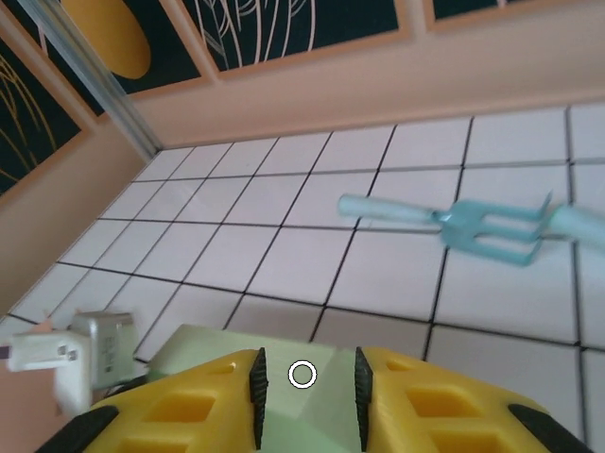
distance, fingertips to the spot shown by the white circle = 84 millimeters
